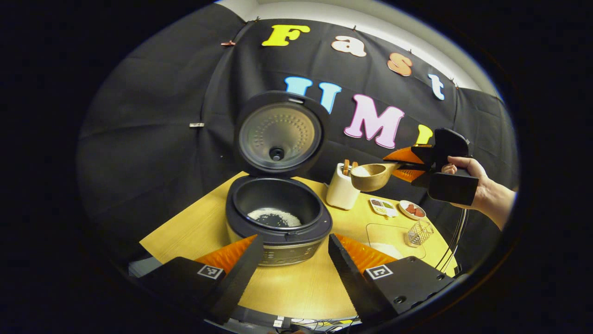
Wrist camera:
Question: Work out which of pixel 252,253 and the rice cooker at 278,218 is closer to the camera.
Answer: Pixel 252,253.

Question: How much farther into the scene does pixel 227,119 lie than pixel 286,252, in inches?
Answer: Approximately 22.2 inches.

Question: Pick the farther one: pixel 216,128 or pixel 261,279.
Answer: Looks like pixel 216,128.

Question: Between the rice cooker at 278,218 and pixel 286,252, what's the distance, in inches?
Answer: Looks like 7.1 inches.

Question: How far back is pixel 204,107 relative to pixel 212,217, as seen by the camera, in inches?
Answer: Around 13.6 inches, I think.

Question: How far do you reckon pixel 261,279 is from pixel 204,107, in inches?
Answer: Roughly 39.8 inches.

